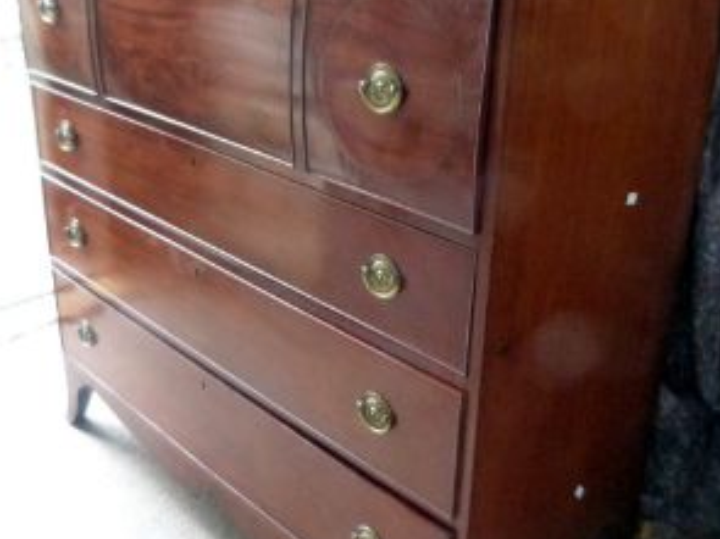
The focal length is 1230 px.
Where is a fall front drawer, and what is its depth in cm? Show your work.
Position in the image: (274, 225)
Edge pixels: (35, 113), (469, 318)
Size in pixels = sqrt((469 - 35)**2 + (318 - 113)**2) = 480 px
Actual size ~ 73.6 cm
Depth = focal length * actual size / size in pixels = 1230 * 73.6 / 480 = 188.6 cm
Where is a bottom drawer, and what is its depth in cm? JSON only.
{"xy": [269, 464], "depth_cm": 210.2}
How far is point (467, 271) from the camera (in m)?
1.628
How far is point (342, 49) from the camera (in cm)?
165.6
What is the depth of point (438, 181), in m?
1.607
